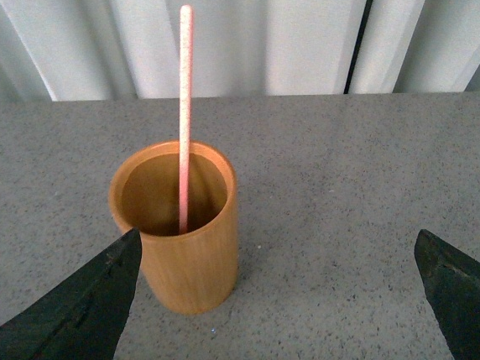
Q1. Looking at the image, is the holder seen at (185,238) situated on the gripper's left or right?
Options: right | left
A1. left

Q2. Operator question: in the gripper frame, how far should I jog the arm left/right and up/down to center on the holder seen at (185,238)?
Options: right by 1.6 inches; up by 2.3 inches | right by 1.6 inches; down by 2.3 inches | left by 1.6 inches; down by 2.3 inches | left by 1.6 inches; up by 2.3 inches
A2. left by 1.6 inches; down by 2.3 inches

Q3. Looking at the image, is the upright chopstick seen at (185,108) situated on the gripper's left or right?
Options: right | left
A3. left

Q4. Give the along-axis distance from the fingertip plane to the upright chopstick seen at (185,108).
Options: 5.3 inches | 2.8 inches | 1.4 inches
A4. 5.3 inches

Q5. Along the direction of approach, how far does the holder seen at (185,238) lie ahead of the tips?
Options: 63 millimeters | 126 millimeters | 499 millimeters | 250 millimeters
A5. 63 millimeters

